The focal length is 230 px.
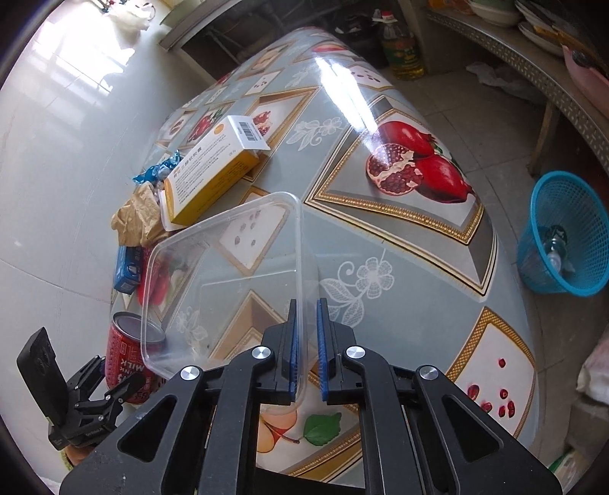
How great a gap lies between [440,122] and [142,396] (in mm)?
999

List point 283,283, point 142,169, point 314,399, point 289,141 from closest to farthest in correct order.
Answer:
1. point 314,399
2. point 283,283
3. point 289,141
4. point 142,169

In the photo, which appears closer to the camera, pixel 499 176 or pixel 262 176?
pixel 262 176

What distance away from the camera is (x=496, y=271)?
101 millimetres

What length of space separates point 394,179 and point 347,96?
0.12 metres

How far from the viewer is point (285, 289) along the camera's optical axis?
15.7cm

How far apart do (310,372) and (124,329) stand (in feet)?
0.65

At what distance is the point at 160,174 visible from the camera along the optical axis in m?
0.26

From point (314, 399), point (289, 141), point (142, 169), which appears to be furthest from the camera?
point (142, 169)

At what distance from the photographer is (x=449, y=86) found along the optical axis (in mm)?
660

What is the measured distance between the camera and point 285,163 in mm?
200

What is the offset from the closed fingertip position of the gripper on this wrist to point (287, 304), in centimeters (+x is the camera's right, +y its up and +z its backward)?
(-1.6, 0.1, -2.2)

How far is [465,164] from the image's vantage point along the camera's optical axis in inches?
22.20

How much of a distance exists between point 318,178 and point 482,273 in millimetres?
130

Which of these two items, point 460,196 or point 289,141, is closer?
point 460,196

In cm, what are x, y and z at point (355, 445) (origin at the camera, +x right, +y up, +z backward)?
(2.5, -10.9, -9.6)

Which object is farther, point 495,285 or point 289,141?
point 289,141

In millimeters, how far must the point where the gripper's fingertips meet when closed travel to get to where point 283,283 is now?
39

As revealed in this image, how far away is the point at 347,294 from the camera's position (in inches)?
5.12

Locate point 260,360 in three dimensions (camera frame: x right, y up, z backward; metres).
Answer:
(-0.018, -0.039, -0.075)

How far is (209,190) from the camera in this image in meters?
0.22

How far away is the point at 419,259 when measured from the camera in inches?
4.49

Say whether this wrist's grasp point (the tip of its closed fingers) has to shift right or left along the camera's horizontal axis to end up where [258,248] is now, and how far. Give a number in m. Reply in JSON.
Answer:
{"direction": "left", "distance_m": 0.043}

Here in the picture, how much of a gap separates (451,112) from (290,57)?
654 millimetres

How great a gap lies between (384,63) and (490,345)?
1225 millimetres

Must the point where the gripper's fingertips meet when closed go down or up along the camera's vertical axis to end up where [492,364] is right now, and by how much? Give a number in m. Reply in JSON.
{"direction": "down", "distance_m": 0.020}

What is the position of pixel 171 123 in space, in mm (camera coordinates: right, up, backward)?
(-412, 377, -527)
